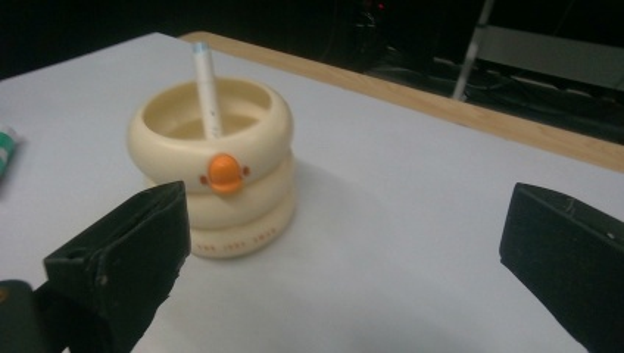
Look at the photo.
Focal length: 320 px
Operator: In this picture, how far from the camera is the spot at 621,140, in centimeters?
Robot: Approximately 144.0 centimeters.
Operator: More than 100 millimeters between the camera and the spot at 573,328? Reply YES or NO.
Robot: NO
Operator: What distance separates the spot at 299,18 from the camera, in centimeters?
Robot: 149.1 centimeters from the camera.
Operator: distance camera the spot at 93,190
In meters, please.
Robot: It's about 0.280 meters away.
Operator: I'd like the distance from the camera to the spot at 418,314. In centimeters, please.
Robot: 20.3 centimeters or so.
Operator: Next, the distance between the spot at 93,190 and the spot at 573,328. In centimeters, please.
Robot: I'd say 32.6 centimeters.
